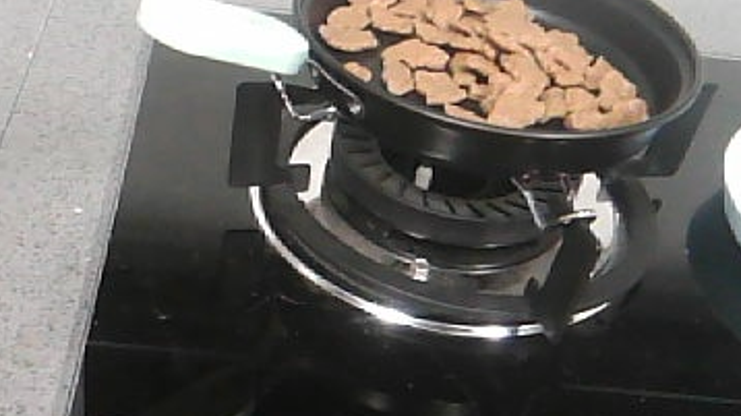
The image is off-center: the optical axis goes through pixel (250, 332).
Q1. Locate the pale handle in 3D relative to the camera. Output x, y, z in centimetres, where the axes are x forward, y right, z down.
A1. (32.8, -1.8, -9.9)

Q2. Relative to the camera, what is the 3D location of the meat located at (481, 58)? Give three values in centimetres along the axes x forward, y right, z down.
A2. (42.5, 9.6, -11.4)

